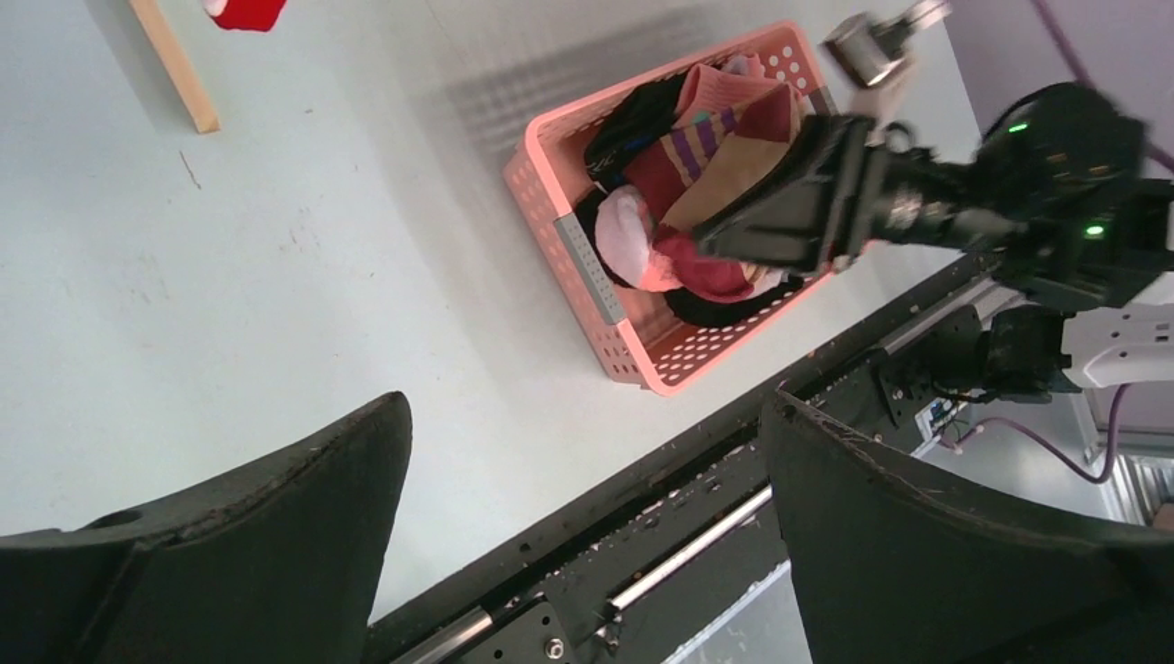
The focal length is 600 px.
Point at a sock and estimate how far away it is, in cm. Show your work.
Location: (641, 118)
Edges: (591, 177), (678, 75)
Size in the image = √((678 - 591)² + (177 - 75)²) = 134 px
Real size ≈ 10.3 cm
Distance from the camera = focal length × real size / size in the image = 600 × 10.3 / 134 = 46.1 cm
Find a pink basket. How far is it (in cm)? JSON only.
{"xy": [662, 339], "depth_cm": 50.8}
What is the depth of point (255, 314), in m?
0.38
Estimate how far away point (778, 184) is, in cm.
37.7
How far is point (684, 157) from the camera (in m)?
0.48
